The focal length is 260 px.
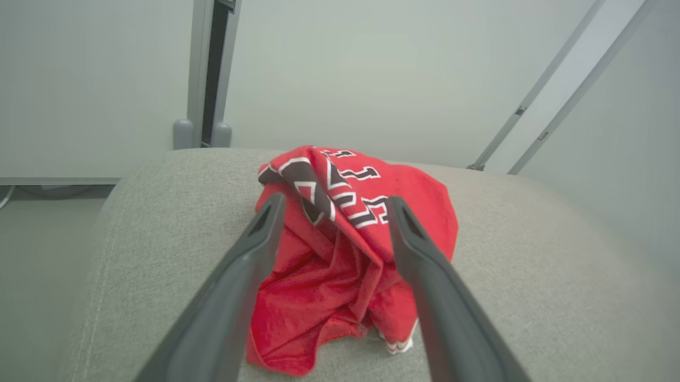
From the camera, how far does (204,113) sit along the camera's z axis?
561 millimetres

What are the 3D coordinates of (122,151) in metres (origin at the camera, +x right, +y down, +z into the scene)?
(-0.451, -0.079, 0.529)

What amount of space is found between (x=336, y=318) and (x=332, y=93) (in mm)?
587

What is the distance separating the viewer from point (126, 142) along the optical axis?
1.712ft

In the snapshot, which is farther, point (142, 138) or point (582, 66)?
point (582, 66)

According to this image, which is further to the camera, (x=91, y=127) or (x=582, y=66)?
(x=582, y=66)

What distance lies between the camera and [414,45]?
0.652 metres

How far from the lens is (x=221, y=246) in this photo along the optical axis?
205mm

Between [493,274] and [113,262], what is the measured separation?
343mm

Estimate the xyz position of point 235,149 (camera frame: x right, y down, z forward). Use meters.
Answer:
(-0.139, -0.053, 0.349)

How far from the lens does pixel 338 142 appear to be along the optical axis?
0.759 metres

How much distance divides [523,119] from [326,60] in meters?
0.934

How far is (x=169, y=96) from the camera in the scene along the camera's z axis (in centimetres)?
50.3

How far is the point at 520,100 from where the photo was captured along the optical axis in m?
1.008

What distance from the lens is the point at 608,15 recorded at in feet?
2.495

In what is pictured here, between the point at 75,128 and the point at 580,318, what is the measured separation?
32.14 inches

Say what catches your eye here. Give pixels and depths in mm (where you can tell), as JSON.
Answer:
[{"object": "seat", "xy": [532, 266], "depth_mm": 308}, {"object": "jersey", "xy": [345, 239]}]

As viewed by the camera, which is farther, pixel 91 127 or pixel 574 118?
pixel 574 118
